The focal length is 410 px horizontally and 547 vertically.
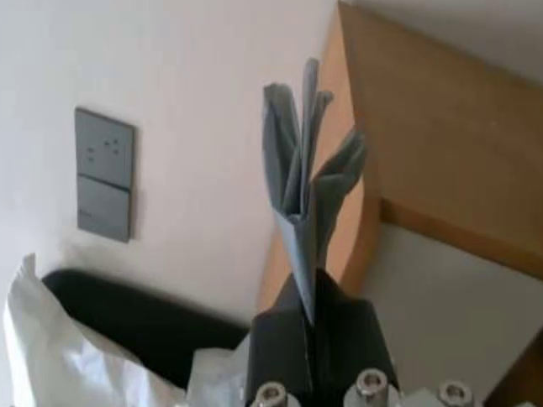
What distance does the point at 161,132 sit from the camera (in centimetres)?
60.3

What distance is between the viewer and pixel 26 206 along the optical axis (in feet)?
2.26

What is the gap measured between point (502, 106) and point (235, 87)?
1.058 ft

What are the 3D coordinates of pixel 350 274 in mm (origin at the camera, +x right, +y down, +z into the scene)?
(47, 32, 240)

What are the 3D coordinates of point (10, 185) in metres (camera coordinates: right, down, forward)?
(-0.422, -0.021, 0.671)

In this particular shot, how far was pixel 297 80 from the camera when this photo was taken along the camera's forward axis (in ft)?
1.79

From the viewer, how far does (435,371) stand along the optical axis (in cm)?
29.5

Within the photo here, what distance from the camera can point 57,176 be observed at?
0.66 metres

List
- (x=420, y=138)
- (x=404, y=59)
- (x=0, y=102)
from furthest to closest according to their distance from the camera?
(x=0, y=102) → (x=404, y=59) → (x=420, y=138)

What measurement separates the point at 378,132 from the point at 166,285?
535mm

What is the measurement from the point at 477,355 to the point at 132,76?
0.49m

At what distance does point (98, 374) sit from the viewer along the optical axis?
647 mm

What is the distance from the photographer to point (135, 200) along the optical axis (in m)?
0.66

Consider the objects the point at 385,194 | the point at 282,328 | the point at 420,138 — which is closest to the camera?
the point at 282,328

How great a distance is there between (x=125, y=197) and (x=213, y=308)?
21.6 centimetres

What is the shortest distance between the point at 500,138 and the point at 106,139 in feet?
1.71

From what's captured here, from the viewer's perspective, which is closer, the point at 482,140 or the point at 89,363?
the point at 482,140

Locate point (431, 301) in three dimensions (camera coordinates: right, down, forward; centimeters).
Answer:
(10.7, 4.9, 26.6)

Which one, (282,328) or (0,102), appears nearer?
(282,328)

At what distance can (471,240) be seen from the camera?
25.3 cm

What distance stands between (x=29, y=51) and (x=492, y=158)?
57.4 cm

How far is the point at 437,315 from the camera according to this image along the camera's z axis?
0.27 meters
